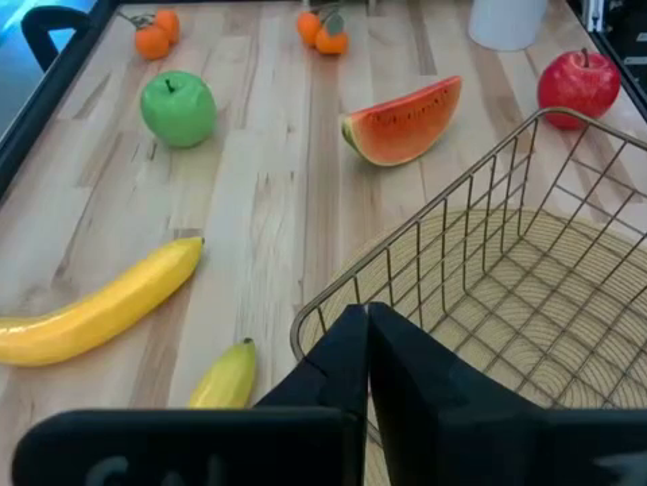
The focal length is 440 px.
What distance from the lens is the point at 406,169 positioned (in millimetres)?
475

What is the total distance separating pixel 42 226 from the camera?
438 millimetres

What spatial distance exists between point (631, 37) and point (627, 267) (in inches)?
22.24

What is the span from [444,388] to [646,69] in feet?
3.18

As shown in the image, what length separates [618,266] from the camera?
37.4cm

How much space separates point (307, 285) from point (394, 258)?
8.4 centimetres

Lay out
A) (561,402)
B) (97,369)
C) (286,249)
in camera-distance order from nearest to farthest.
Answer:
(561,402) → (97,369) → (286,249)

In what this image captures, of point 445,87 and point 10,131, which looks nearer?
point 445,87

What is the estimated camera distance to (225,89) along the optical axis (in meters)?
0.57

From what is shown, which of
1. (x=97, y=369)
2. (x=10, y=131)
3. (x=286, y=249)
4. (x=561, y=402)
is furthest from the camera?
(x=10, y=131)

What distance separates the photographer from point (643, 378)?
332 millimetres

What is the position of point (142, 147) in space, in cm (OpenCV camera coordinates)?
(-21.0, -11.0, 50.4)

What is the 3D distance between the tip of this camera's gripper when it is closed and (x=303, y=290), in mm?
281

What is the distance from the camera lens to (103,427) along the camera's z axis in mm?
35

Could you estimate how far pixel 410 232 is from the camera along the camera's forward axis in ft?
1.38

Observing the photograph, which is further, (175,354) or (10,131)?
(10,131)

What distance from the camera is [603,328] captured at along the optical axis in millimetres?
357

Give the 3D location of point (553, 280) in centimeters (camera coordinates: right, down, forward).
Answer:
(20.5, 3.3, 38.6)

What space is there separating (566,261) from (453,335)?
13.7 centimetres

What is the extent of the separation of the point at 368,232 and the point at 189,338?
0.623 ft

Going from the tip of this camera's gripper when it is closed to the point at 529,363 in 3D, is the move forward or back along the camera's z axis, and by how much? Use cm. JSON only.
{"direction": "forward", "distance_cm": 23.2}

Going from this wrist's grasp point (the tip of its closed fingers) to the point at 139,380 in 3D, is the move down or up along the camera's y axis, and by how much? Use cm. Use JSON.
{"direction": "down", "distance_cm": 8.8}

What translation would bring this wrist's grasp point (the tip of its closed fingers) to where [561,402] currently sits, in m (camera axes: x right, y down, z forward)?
(0.168, 0.099, 0.213)

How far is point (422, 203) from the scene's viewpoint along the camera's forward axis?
447 millimetres

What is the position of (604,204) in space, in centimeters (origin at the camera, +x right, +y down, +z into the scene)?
(28.5, -3.9, 44.0)

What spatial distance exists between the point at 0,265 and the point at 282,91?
367 millimetres

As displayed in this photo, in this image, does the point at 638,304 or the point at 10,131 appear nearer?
the point at 638,304
